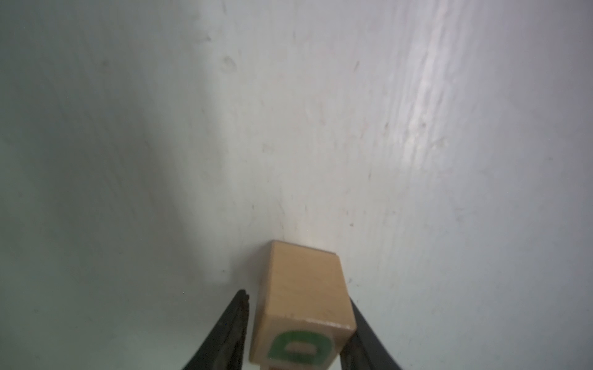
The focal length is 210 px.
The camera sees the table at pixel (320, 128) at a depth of 2.6 in.
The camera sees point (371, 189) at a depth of 3.0 in.
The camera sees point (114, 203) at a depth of 3.1 in.
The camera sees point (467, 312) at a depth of 4.3 in.
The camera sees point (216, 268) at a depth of 3.7 in.
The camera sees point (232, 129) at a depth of 2.6 in.
